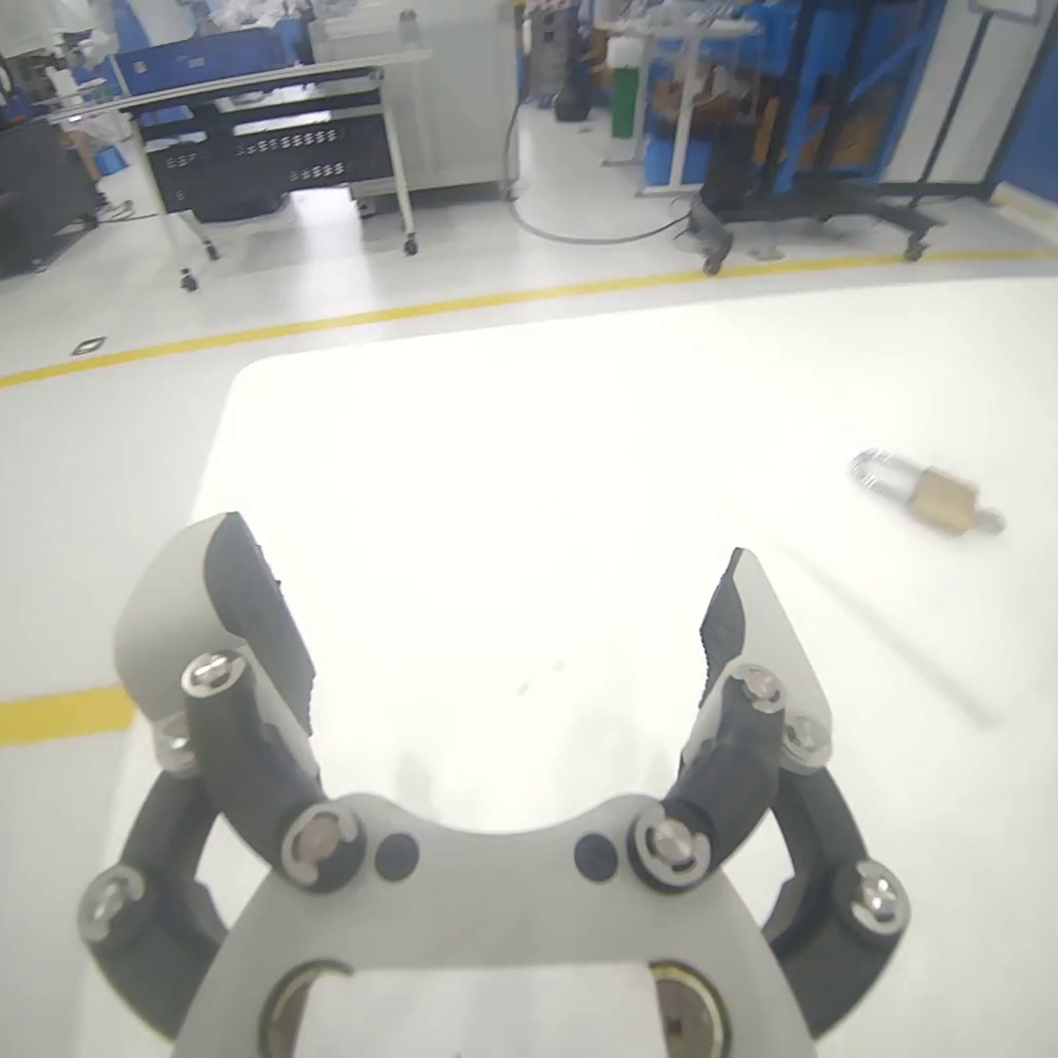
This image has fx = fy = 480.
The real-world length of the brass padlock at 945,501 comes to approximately 10 cm.
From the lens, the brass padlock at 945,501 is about 30 cm away.
